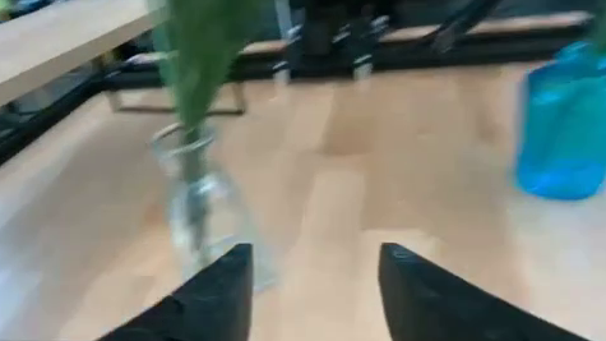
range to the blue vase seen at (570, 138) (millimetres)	273
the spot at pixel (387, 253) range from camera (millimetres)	100
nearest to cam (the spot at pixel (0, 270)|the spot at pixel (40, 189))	spot at pixel (0, 270)
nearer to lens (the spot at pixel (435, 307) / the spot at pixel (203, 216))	spot at pixel (435, 307)
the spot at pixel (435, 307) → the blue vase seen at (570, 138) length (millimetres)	248
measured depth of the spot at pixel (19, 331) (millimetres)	255
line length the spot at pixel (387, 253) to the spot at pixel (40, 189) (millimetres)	431
